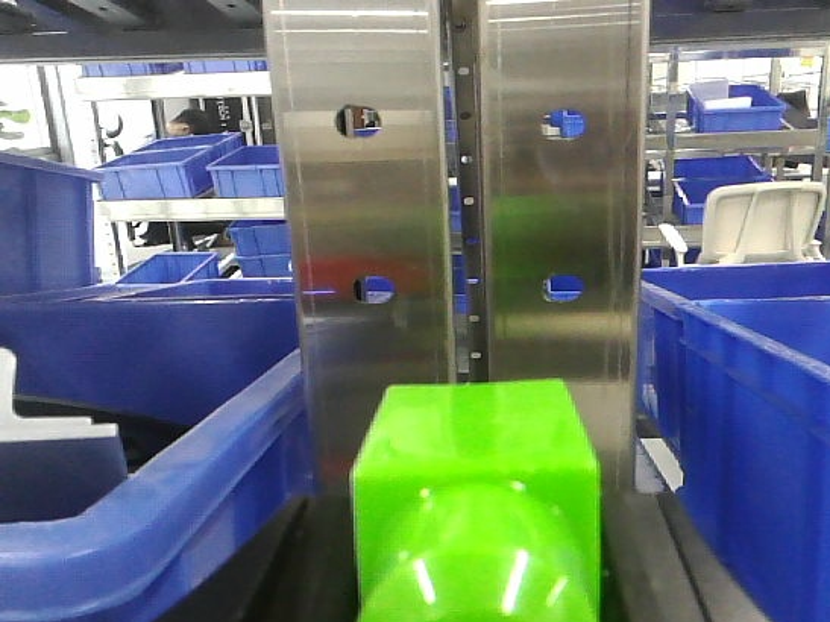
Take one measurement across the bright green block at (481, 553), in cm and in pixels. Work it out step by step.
Real size ≈ 3.0 cm
Edge pixels: (356, 555), (602, 553)
Apparent size = √((602 − 356)² + (555 − 553)²) = 246 px
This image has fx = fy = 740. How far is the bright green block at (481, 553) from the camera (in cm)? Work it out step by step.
Distance = focal length × real size ÷ apparent size = 740 × 3.0 ÷ 246 = 9.0 cm
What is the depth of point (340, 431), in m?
0.218
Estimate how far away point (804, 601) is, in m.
0.350
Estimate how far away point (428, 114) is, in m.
0.189
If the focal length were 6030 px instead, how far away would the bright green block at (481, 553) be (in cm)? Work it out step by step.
Distance = focal length × real size ÷ apparent size = 6030 × 3.0 ÷ 246 = 73.5 cm
